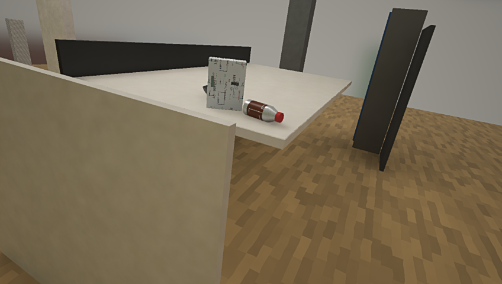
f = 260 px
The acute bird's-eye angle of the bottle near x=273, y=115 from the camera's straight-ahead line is 54°.
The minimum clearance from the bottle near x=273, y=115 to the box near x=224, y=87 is 36 millimeters.
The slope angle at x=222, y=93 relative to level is 90°.
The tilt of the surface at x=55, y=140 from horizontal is 90°.
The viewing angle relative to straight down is 68°.
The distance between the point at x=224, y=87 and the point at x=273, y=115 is 191 millimeters.
